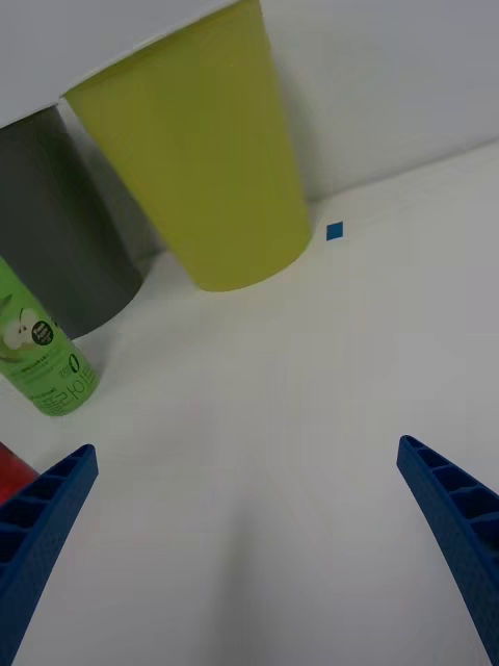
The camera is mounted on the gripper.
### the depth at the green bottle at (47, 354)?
Looks like 35.8 cm.

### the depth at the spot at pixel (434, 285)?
Looks like 32.9 cm.

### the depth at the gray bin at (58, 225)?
Looks like 43.5 cm.

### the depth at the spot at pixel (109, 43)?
Looks like 46.2 cm.

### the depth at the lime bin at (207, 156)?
Looks like 35.5 cm.

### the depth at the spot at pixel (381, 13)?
Looks like 42.2 cm.

